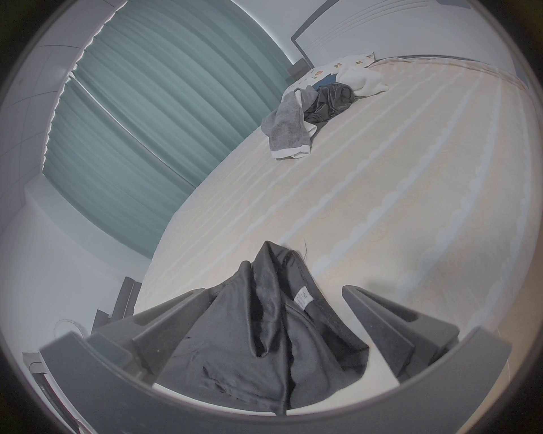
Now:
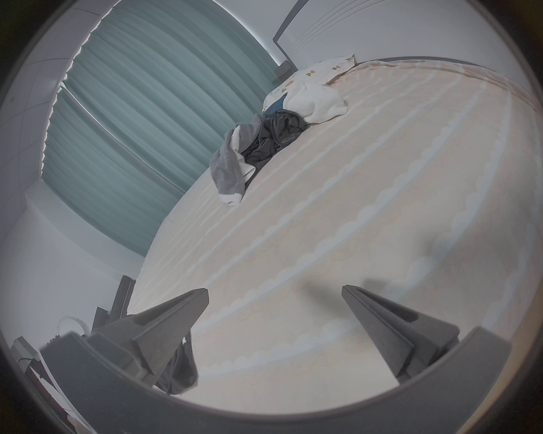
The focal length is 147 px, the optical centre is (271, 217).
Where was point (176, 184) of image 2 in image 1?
[187, 179]
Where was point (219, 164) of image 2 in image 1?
[283, 118]
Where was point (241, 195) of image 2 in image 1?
[309, 146]
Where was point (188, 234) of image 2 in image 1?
[230, 202]
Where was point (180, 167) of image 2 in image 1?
[191, 161]
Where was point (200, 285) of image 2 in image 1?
[289, 228]
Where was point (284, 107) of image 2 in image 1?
[337, 81]
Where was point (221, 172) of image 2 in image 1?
[285, 126]
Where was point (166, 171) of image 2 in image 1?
[177, 165]
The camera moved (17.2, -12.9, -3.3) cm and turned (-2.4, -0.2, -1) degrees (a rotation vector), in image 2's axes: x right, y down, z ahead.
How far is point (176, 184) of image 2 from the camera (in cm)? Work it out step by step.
Match in image 1: (187, 179)
Lens distortion: too large to triangulate
Depth by eye ≈ 153.7 cm
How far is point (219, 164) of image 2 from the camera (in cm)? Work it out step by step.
Match in image 1: (283, 118)
Lens distortion: too large to triangulate
Depth by eye ≈ 36.0 cm
